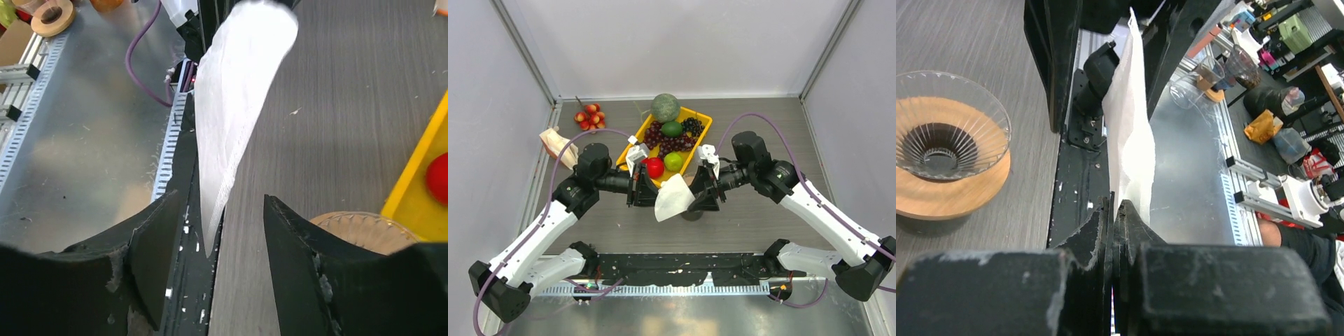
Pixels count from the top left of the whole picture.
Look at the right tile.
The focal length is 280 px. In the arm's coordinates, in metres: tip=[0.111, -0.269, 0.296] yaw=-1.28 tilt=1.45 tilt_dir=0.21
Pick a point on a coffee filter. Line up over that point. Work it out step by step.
Coffee filter: pixel (1130, 140)
Where the gripper would land: (1114, 203)
Offset right in the picture: about -0.010 m (as if seen from straight overhead; perspective puts the point's pixel right of the landing spot)
Offset up in the picture: about 0.019 m
Picture right, in the arm's axes = (cos(yaw), sin(yaw)) = (cos(-1.28), sin(-1.28)) = (0.287, -0.958)
Picture up, in the arm's axes = (-sin(yaw), cos(yaw)) = (0.958, 0.287)
Move = offset right * picture right + offset up * picture up = -0.010 * (0.287, -0.958) + 0.019 * (0.958, 0.287) = (0.015, 0.015) m
New position = tip + move = (0.111, -0.269) + (0.015, 0.015) = (0.126, -0.254) m
Length of the move = sqrt(0.015^2 + 0.015^2) = 0.021 m
Lined up before moving (within 0.02 m)? 0.021 >= 0.02, so no
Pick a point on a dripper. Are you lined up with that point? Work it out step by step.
Dripper: pixel (948, 115)
Where the gripper would land: (1114, 203)
Offset right in the picture: about -0.103 m
Offset up in the picture: about 0.113 m
Picture right, in the arm's axes = (cos(yaw), sin(yaw)) = (cos(-1.28), sin(-1.28)) = (0.287, -0.958)
Picture up, in the arm's axes = (-sin(yaw), cos(yaw)) = (0.958, 0.287)
Move = offset right * picture right + offset up * picture up = -0.103 * (0.287, -0.958) + 0.113 * (0.958, 0.287) = (0.079, 0.131) m
New position = tip + move = (0.111, -0.269) + (0.079, 0.131) = (0.190, -0.138) m
Length of the move = sqrt(0.079^2 + 0.131^2) = 0.153 m
Lined up (within 0.02 m)? 0.153 >= 0.02, so no
